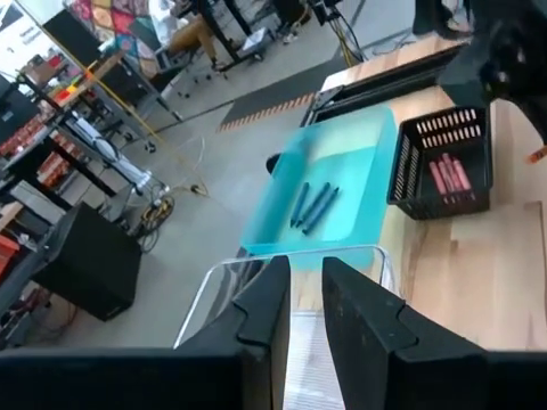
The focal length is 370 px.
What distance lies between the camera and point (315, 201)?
0.589m

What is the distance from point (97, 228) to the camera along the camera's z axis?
249.1cm

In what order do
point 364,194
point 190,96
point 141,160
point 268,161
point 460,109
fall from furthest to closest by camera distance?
point 190,96 → point 141,160 → point 268,161 → point 460,109 → point 364,194

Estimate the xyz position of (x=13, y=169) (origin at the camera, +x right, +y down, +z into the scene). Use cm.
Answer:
(-198.2, -27.3, 278.2)

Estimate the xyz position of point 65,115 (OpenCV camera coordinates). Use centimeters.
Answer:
(-172.9, -74.3, 305.1)

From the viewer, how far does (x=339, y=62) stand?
3014 millimetres

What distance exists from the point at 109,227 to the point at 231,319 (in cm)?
281.3

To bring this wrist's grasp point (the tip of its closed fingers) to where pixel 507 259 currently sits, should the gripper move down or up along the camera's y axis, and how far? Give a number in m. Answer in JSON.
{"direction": "down", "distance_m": 0.034}

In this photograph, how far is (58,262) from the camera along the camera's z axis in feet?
6.791

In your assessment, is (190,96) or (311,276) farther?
(190,96)

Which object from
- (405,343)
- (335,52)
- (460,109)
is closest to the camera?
(405,343)

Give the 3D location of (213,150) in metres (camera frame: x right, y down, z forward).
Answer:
(-0.535, -0.483, 3.307)

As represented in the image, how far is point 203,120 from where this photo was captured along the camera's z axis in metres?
3.992

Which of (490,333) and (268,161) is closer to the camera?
(490,333)

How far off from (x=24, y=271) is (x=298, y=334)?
2.408m

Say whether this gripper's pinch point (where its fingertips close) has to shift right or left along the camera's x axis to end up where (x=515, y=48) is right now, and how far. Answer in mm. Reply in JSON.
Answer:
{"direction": "right", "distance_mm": 179}

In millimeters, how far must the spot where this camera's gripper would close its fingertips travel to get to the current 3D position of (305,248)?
351

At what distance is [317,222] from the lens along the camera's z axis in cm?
56.2

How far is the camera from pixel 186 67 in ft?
19.210

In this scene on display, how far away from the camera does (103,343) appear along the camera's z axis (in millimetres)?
2268

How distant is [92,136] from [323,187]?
325.7 centimetres

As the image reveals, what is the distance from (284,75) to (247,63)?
3.546ft

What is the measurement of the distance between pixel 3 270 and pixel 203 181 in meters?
1.558

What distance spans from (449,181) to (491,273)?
0.136 m

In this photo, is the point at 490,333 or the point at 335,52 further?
the point at 335,52

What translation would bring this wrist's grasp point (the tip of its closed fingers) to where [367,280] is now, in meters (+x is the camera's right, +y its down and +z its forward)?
(0.012, -0.002, -0.022)

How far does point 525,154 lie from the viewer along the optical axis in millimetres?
431
